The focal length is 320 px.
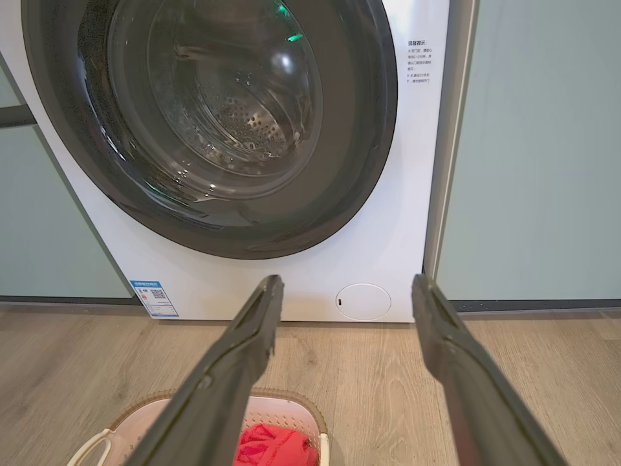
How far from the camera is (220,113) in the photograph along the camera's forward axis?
1.611ft

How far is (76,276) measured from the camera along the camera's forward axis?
735 mm

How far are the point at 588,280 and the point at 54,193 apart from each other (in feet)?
3.342

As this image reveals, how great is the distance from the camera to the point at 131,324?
80.5 cm

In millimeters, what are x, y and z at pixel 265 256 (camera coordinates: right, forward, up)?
(-76, 552, -40)

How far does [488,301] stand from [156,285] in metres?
0.693

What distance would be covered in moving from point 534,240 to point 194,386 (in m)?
0.629

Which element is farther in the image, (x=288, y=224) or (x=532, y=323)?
(x=532, y=323)

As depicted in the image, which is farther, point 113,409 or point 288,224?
point 113,409

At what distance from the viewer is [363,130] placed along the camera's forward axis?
422 mm

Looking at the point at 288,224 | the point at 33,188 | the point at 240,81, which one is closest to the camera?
the point at 240,81

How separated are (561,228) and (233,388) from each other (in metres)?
0.636

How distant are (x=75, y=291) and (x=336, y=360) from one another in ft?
2.020

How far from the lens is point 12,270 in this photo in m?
0.757

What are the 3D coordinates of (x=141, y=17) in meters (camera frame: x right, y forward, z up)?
(-0.217, 0.421, 0.277)

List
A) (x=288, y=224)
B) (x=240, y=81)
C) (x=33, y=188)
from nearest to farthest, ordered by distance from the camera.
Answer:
(x=240, y=81) < (x=288, y=224) < (x=33, y=188)

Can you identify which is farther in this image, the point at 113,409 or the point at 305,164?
the point at 113,409

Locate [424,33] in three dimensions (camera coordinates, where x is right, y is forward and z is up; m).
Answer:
(0.139, 0.378, 0.247)

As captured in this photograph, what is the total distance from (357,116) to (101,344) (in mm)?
761

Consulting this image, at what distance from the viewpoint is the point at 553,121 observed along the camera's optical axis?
1.387 ft

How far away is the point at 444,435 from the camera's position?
1.663 feet

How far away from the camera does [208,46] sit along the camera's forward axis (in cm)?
44.1

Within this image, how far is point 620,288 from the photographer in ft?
1.881
